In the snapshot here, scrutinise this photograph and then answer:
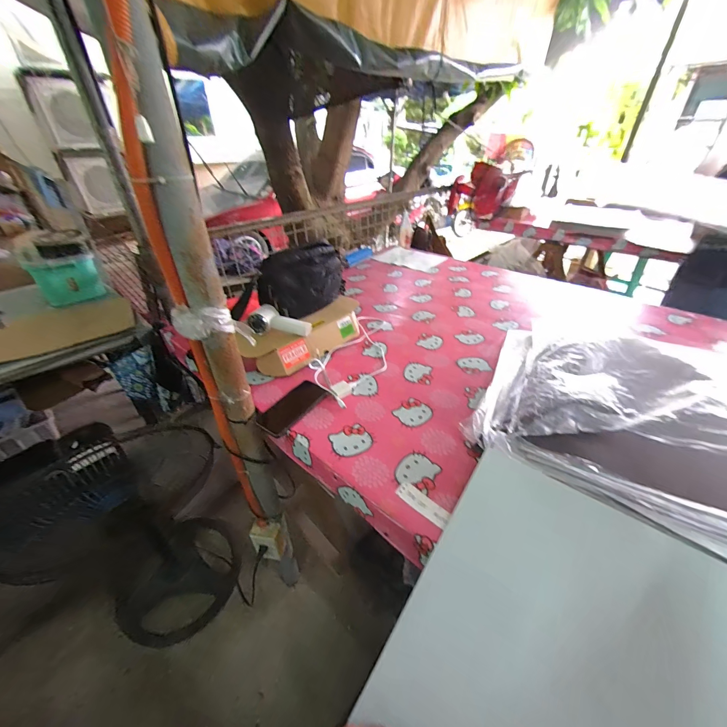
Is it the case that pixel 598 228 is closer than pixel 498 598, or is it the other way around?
pixel 498 598

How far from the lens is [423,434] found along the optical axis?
0.647m

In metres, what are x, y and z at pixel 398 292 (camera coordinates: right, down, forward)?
(0.133, -0.273, 1.212)

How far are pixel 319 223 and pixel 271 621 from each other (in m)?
1.510

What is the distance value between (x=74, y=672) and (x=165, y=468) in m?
0.745

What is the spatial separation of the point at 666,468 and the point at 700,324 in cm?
81.2

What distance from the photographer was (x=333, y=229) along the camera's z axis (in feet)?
4.709

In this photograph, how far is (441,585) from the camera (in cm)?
44.4

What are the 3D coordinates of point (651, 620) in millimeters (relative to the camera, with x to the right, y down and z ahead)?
(331, 295, 365)

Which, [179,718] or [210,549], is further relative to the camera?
[210,549]

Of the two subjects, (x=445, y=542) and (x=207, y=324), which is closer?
(x=445, y=542)

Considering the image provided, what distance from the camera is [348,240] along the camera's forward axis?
151.6 centimetres

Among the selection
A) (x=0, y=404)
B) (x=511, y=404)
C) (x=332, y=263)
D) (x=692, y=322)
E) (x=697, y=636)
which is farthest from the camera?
(x=0, y=404)

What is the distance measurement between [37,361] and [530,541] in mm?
1460

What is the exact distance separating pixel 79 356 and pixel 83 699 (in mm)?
1042

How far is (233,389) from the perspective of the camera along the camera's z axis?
2.071ft

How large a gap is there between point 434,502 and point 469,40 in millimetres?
2615

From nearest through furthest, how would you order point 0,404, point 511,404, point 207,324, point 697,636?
point 697,636 < point 207,324 < point 511,404 < point 0,404

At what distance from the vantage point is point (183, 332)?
52.5cm

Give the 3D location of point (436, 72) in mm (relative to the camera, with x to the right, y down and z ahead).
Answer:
(393, -1573, 1716)

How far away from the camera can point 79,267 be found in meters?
1.386

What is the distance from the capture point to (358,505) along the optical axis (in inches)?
22.62

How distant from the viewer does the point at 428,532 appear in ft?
1.598
